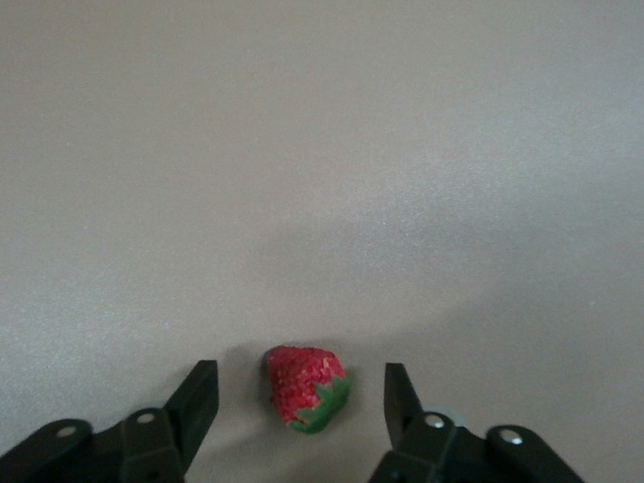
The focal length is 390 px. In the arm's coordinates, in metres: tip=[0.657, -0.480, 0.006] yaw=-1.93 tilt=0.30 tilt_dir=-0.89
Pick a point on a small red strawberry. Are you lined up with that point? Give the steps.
Small red strawberry: pixel (312, 384)
Where the gripper would land: (300, 393)
Error right in the image ≈ 0.003 m
Error up in the image ≈ 0.006 m
Image right, in the arm's axes = (cos(yaw), sin(yaw)) = (cos(-1.93), sin(-1.93)) = (-0.352, -0.936)
Image up, in the arm's axes = (-sin(yaw), cos(yaw)) = (0.936, -0.352)
Move = error right * image right + error up * image up = 0.003 * (-0.352, -0.936) + 0.006 * (0.936, -0.352) = (0.005, -0.005) m
Target = tip + move = (0.657, -0.480) + (0.005, -0.005) = (0.662, -0.485) m
Distance to move = sqrt(0.005^2 + (-0.005)^2) = 0.007 m
Lined up (within 0.02 m)? 0.007 < 0.02, so yes
